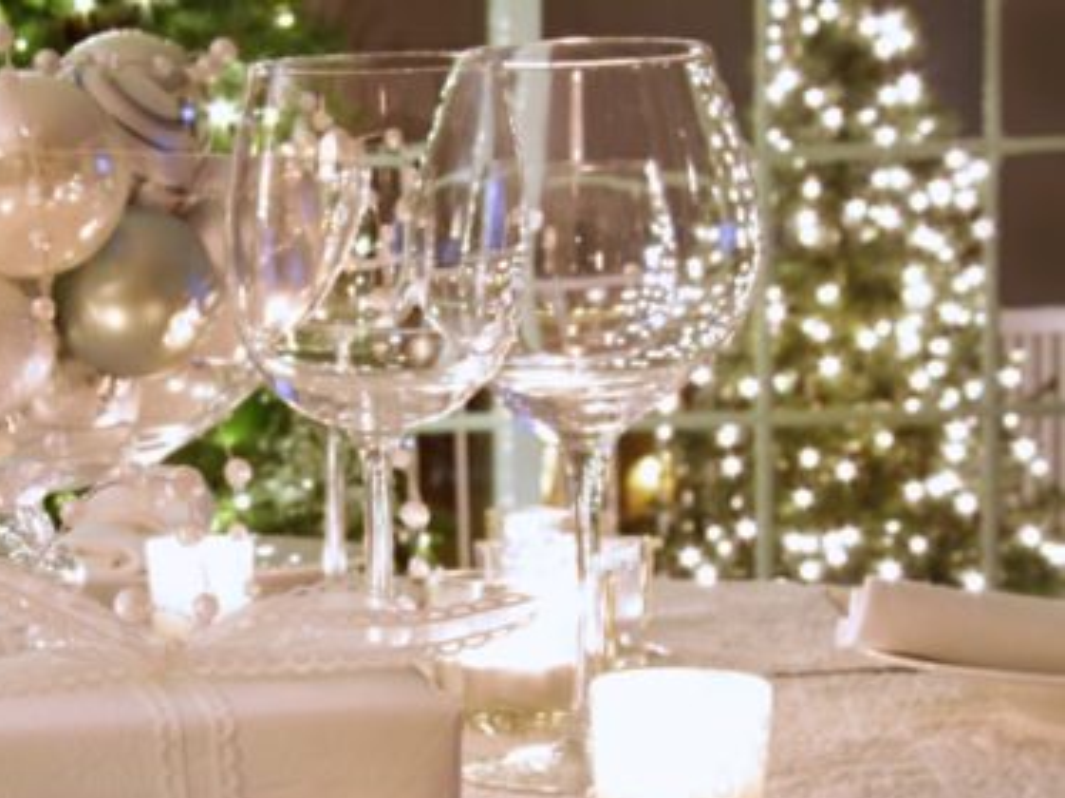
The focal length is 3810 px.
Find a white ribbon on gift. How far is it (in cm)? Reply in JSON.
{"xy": [217, 648], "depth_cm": 83.9}
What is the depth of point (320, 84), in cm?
100.9
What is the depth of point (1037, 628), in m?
1.131
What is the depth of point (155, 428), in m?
1.230
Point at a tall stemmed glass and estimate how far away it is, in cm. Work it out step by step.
Position in the image: (625, 255)
Edge pixels: (579, 705), (642, 44)
Apparent span = √((642 - 579)² + (705 - 44)²) = 664 px
Physical span ≈ 17.6 cm
Distance = focal length × physical span / apparent span = 3810 × 17.6 / 664 = 101.0 cm
